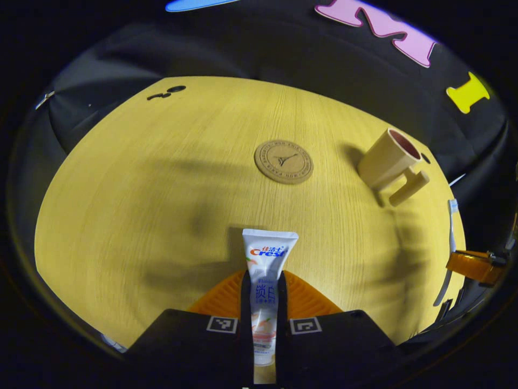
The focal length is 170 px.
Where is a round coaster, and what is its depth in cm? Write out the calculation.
Location: (282, 158)
Endpoints: (254, 155), (312, 167)
Apparent size = √((312 − 254)² + (167 − 155)²) = 59 px
Actual size ≈ 9.2 cm
Distance from the camera = focal length × actual size ÷ apparent size = 170 × 9.2 ÷ 59 = 26.5 cm
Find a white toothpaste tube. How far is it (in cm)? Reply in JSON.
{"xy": [268, 243], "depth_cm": 14.1}
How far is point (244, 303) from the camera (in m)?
0.090
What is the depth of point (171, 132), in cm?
24.2
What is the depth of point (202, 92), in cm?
32.8
